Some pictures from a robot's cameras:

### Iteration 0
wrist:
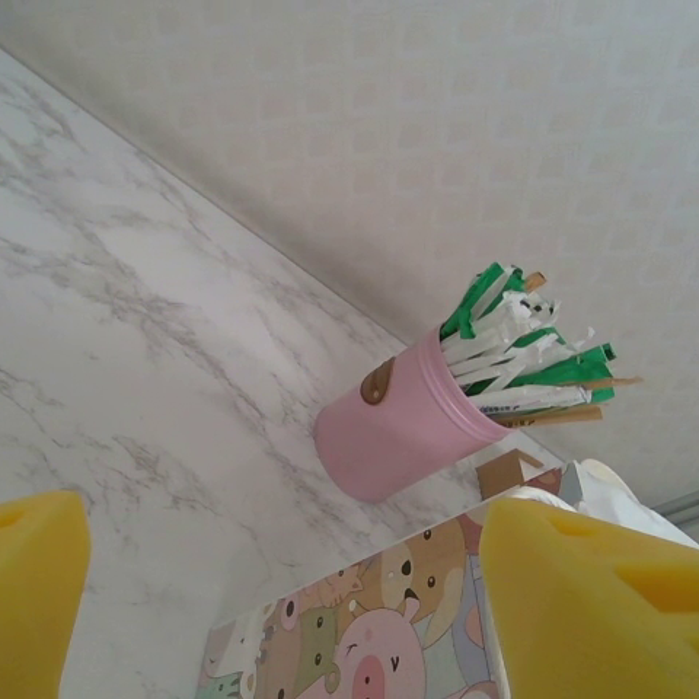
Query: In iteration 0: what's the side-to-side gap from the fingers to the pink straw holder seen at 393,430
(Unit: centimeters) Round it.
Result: right 9

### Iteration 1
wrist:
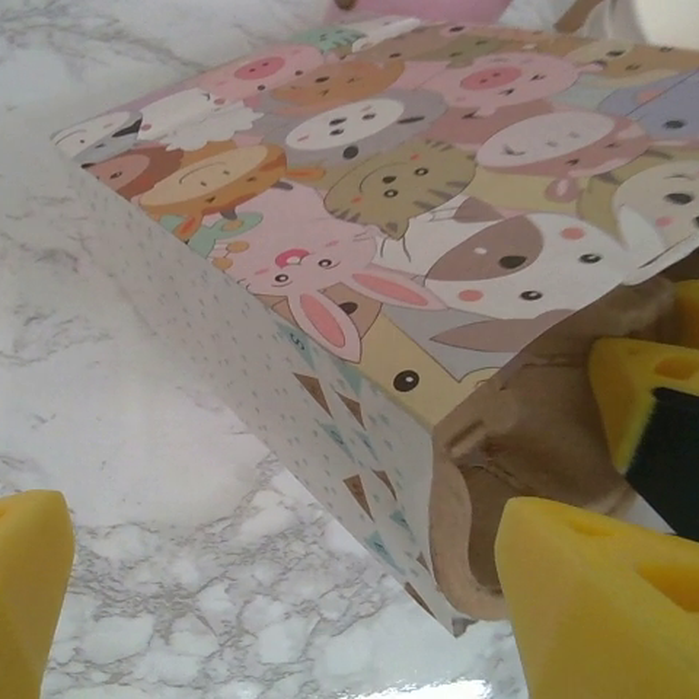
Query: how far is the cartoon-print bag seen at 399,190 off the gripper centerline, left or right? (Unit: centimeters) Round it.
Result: right 4

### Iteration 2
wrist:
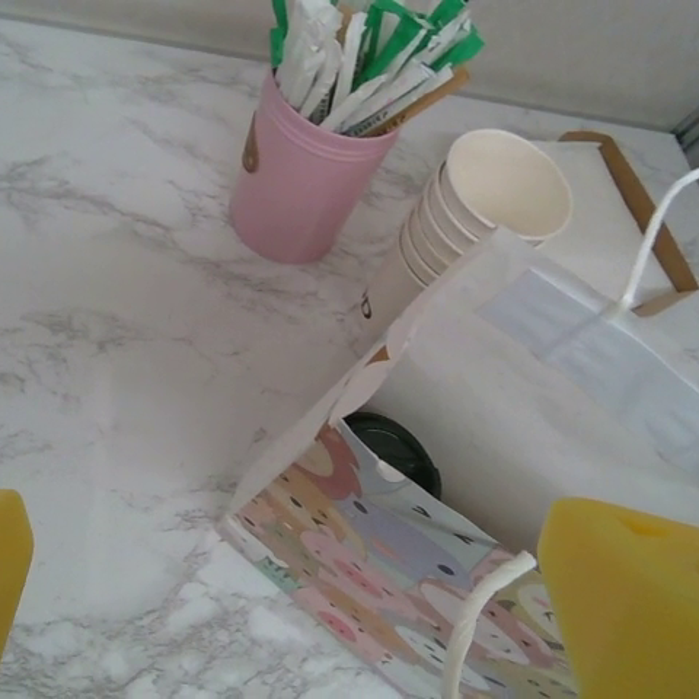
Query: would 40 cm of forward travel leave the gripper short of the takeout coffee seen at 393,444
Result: No.
